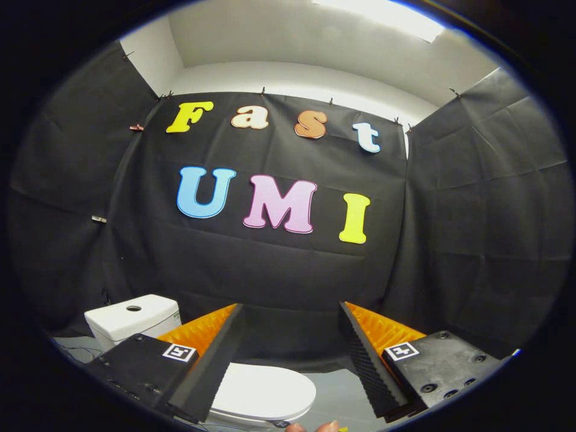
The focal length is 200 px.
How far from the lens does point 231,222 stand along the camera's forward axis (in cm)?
96.8

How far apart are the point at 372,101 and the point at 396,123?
33.1 centimetres

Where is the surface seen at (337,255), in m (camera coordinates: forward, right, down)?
(0.967, 0.253, 0.230)

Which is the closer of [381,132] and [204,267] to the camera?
[204,267]

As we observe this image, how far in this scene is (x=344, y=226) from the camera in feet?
3.298

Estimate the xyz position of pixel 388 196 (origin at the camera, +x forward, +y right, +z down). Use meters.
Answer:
(1.070, 0.601, -0.140)

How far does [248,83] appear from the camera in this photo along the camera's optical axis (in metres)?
1.276

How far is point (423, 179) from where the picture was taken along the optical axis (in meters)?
0.971

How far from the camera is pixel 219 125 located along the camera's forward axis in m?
1.120

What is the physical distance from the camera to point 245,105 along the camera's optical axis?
3.893ft

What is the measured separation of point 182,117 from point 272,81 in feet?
2.674

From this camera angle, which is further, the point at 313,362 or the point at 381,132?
the point at 381,132

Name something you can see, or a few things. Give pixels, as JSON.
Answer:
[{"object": "white cistern", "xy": [132, 316]}, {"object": "toilet lid", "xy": [263, 390]}]

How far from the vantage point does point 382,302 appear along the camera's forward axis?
0.934 m

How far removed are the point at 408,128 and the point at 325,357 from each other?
6.612 ft

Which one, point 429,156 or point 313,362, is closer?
point 313,362

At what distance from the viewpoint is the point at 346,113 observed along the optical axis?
122.0 centimetres

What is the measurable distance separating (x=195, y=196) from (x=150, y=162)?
1.638 ft
